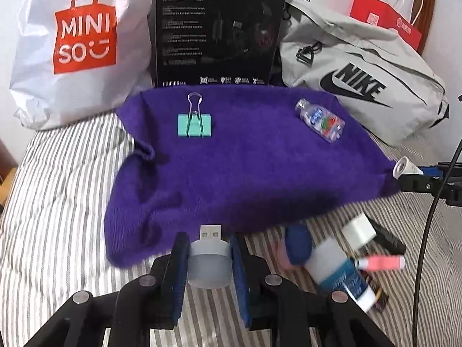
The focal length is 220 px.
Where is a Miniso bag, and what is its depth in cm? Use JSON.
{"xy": [83, 29], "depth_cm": 18.4}
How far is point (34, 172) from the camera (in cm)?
22.8
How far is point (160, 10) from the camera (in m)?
0.245
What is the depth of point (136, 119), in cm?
24.3
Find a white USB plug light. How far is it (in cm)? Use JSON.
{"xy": [209, 260], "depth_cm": 10.2}
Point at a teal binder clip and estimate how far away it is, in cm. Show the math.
Position in the image: (194, 123)
Edge pixels: (178, 115), (210, 115)
Size in pixels = 210 - 178 = 32 px
Real size ~ 4.1 cm
Distance = focal length * real size / size in pixels = 220 * 4.1 / 32 = 28.2 cm
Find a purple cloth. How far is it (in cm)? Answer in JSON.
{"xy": [241, 170], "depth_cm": 24.4}
